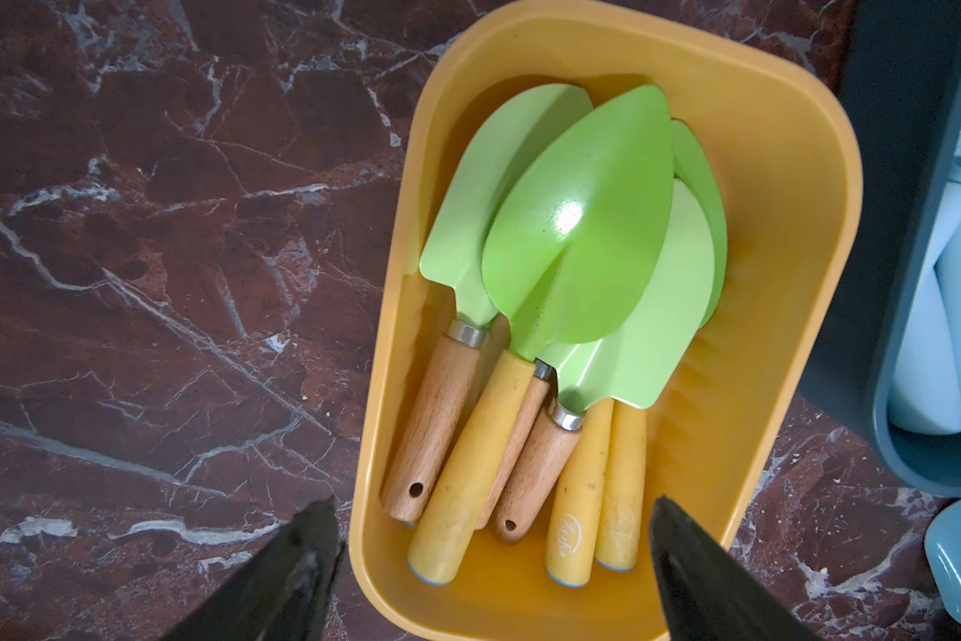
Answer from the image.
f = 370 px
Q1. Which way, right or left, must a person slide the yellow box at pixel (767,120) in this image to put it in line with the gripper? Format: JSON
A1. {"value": "left"}

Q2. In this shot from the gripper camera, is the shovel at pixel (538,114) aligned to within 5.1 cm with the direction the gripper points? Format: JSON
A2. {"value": false}

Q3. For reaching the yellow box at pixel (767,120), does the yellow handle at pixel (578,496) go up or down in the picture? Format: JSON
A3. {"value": "up"}

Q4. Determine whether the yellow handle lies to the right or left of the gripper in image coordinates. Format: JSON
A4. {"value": "right"}

